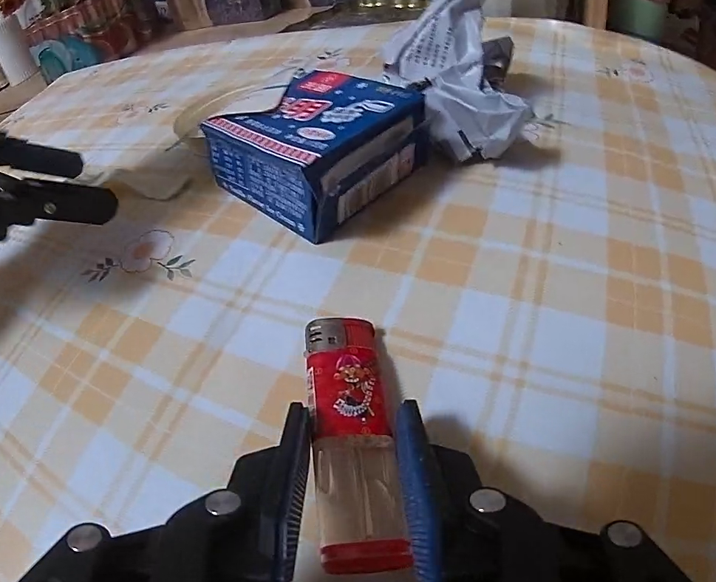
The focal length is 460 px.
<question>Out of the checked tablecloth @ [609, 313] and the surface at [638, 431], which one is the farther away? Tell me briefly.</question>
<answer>Probably the checked tablecloth @ [609, 313].</answer>
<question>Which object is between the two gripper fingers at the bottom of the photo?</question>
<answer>A red and clear lighter is between the gripper fingers.</answer>
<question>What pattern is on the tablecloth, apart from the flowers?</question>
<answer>Checks in yellow-orange and white</answer>
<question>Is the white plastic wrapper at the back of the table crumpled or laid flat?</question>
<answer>Crumpled</answer>
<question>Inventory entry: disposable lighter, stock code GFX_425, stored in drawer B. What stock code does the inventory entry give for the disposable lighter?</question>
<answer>The stock code given for the disposable lighter is GFX_425.</answer>
